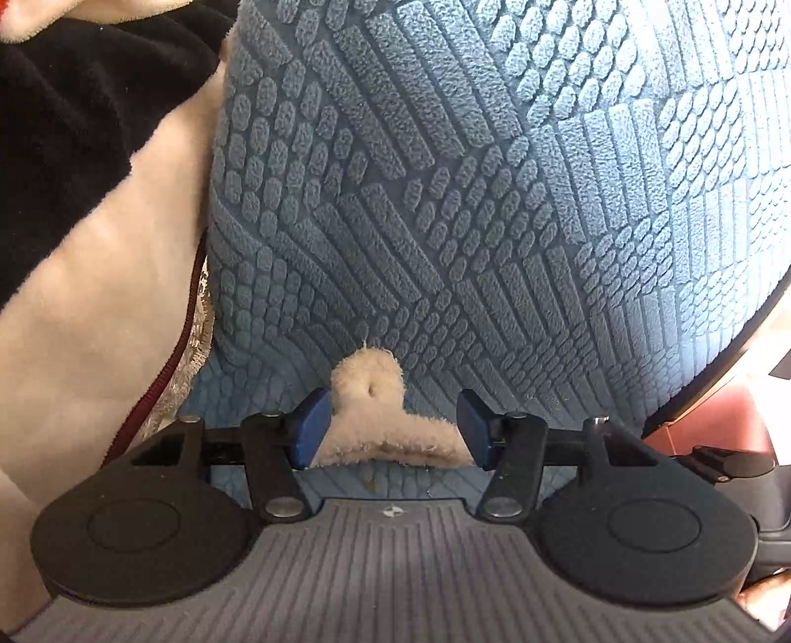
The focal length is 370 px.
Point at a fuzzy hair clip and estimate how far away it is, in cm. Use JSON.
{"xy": [381, 431], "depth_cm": 17.2}
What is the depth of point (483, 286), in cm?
17.7
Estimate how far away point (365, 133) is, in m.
0.126
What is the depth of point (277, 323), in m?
0.182
